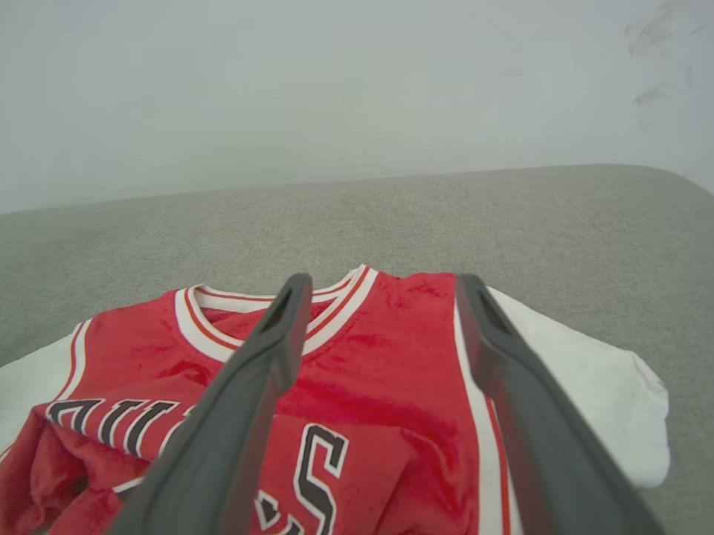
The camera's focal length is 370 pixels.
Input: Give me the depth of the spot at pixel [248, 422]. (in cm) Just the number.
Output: 6.8
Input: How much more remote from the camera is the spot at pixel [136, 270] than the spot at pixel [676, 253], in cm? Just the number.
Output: 7.0
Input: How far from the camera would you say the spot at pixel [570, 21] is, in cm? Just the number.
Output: 45.6
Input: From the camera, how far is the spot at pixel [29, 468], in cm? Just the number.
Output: 18.8
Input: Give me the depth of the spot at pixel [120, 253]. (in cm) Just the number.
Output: 38.0
